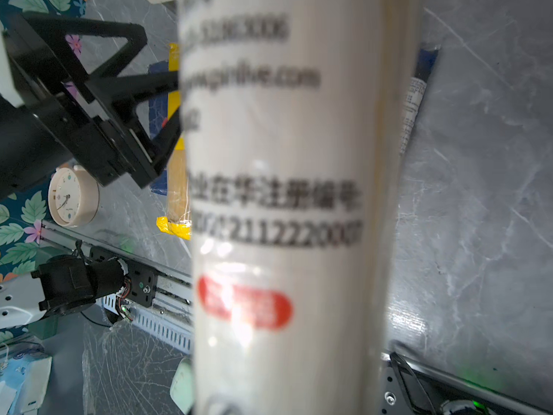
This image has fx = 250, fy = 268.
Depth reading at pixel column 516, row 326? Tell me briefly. About 11.4 inches from the camera.
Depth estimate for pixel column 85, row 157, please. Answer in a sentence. It's roughly 5.9 inches from the lens.
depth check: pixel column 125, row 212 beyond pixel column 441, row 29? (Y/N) Y
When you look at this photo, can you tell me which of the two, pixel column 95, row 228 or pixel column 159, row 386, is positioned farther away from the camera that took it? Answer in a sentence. The farther one is pixel column 95, row 228.
